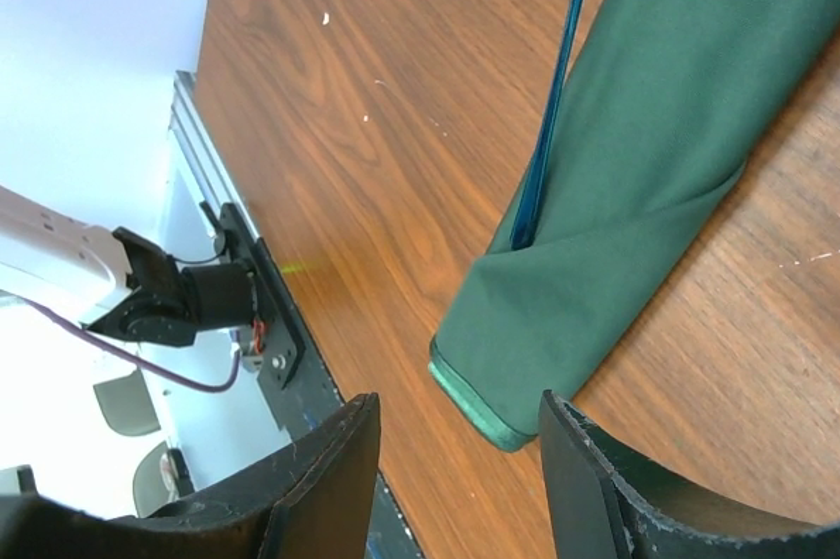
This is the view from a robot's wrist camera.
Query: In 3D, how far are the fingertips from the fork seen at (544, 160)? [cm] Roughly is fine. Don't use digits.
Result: Fifteen centimetres
